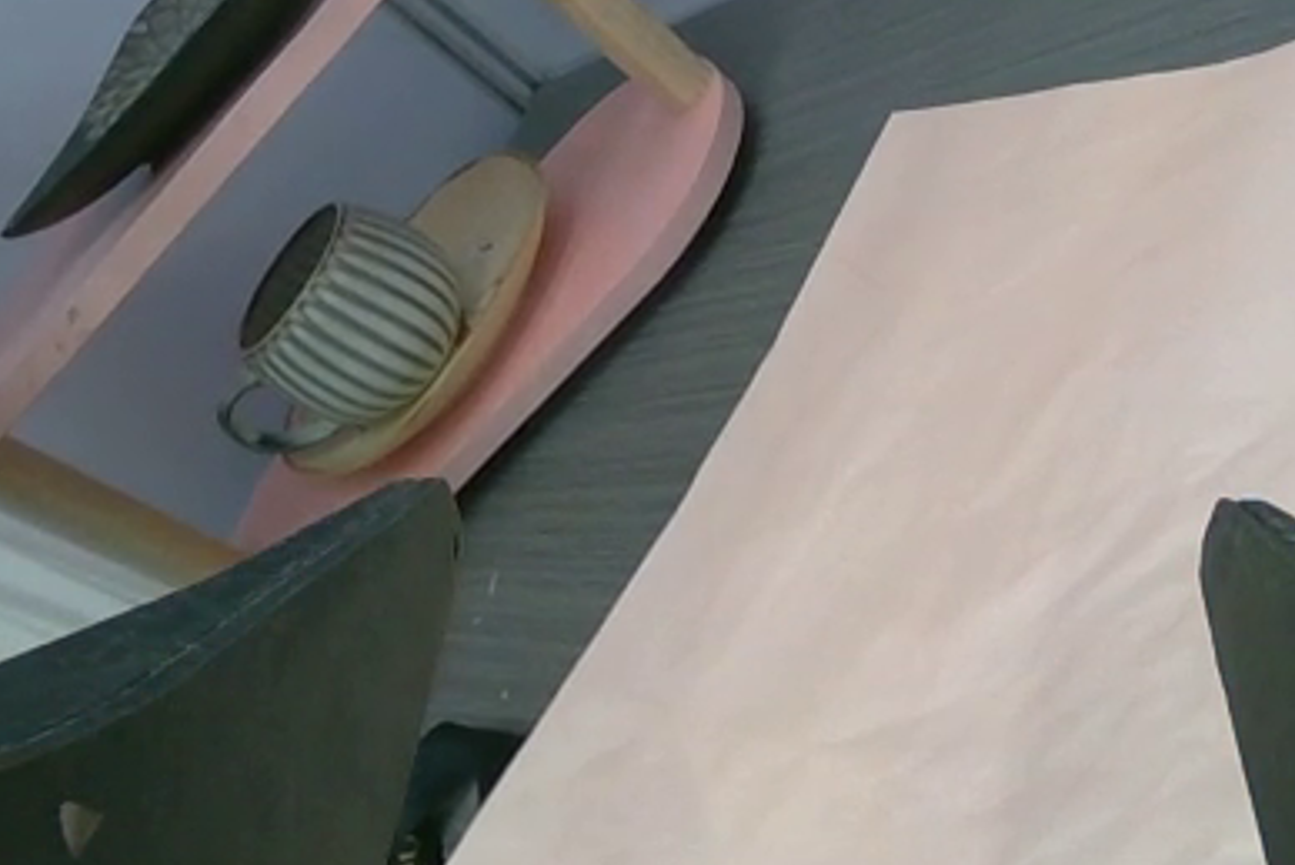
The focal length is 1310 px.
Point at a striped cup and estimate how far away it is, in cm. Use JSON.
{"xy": [355, 312], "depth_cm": 58.3}
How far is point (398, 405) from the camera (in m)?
0.610
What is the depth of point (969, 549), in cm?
39.0
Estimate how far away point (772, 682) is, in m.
0.414
